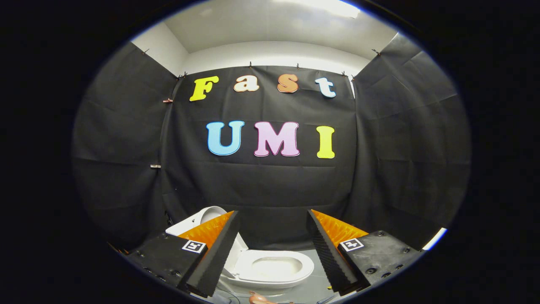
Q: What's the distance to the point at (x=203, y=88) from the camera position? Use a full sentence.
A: From where the picture was taken, the point at (x=203, y=88) is about 1.220 m away.
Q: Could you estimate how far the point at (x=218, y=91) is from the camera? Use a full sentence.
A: By my estimate, the point at (x=218, y=91) is 1.202 m from the camera.
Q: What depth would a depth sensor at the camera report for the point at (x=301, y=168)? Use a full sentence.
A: The camera is separated from the point at (x=301, y=168) by 1.019 m.
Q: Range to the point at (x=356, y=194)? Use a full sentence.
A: From where the picture was taken, the point at (x=356, y=194) is about 0.948 m away.
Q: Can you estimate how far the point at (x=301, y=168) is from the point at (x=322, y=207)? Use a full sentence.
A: Between the point at (x=322, y=207) and the point at (x=301, y=168), the distance is 0.397 m.
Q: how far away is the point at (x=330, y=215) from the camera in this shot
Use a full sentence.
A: The camera is separated from the point at (x=330, y=215) by 0.987 m.
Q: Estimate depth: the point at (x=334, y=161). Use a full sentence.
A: The camera sees the point at (x=334, y=161) at a depth of 1.033 m.
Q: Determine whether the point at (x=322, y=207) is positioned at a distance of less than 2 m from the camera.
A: yes
